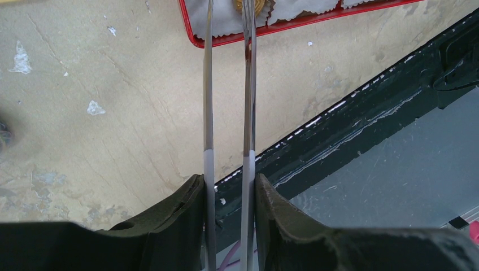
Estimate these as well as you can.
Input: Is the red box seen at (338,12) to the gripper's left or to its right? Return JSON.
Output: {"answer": "right"}
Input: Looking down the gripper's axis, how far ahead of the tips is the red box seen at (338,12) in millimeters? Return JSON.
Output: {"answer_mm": 181}
